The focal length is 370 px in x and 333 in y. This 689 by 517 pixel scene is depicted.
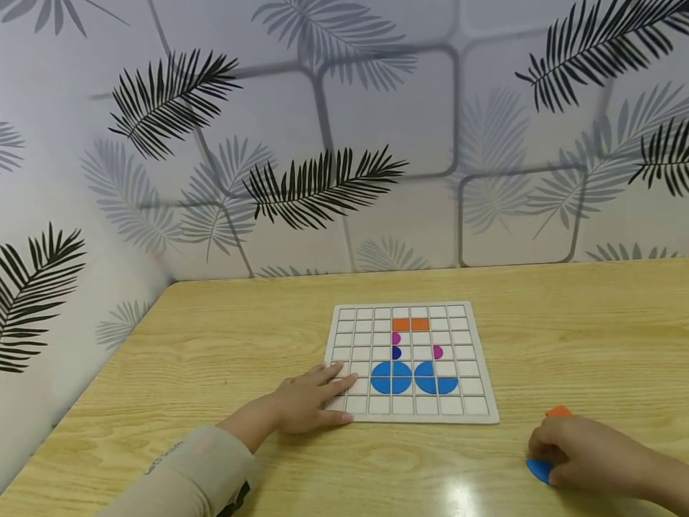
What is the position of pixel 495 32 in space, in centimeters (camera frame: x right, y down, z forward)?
(19.2, -31.9, 46.9)

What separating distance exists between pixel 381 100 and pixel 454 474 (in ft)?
1.70

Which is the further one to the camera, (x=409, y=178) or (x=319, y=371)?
(x=409, y=178)

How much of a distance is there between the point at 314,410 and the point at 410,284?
0.31 m

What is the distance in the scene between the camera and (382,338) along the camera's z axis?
1.818 feet

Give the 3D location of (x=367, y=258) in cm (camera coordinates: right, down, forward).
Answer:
(4.3, 0.0, 68.8)

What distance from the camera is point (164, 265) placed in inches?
29.66

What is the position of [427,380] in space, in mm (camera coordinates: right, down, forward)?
(109, 176, 481)

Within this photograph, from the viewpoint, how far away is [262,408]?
386mm

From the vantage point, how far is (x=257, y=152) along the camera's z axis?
585 millimetres

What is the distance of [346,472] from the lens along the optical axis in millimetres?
402

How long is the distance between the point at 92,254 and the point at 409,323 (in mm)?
507

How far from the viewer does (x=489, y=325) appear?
544 millimetres

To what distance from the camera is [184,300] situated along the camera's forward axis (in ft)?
2.33

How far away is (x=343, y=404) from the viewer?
0.47 m

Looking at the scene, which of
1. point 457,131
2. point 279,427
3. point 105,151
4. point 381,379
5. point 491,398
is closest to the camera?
point 279,427

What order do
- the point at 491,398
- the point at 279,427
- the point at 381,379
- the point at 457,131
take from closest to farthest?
the point at 279,427, the point at 491,398, the point at 381,379, the point at 457,131

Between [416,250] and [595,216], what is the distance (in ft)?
0.96

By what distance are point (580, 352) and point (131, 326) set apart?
2.339ft

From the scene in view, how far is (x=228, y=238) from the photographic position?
689 millimetres

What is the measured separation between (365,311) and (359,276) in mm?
113

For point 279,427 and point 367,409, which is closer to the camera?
point 279,427

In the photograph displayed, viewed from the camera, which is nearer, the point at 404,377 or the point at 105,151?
the point at 404,377
